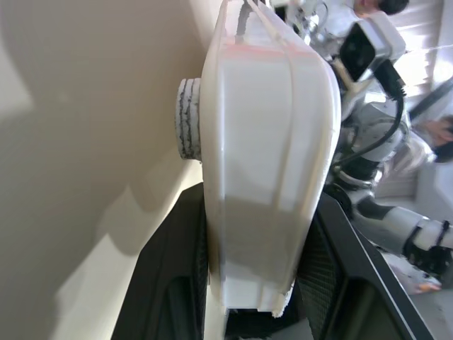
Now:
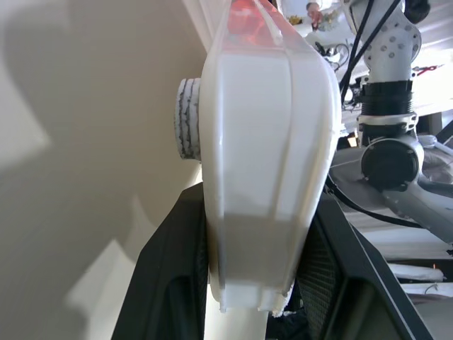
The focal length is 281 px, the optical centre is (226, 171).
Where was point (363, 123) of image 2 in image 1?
hidden
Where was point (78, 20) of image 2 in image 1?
out of view
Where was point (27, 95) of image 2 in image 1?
out of view
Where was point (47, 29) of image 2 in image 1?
out of view
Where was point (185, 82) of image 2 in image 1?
on the gripper
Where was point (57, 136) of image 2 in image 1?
out of view
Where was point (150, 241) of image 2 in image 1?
on the gripper
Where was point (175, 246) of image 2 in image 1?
on the gripper
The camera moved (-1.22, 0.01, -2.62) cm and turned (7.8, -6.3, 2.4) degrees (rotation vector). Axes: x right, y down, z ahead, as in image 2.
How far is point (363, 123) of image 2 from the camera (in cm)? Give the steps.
Match in image 1: hidden, so can't triangulate
Depth ≈ 34.3 cm
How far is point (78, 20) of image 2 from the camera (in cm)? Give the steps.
Match in image 1: out of view, so can't triangulate
Depth ≈ 10.2 cm
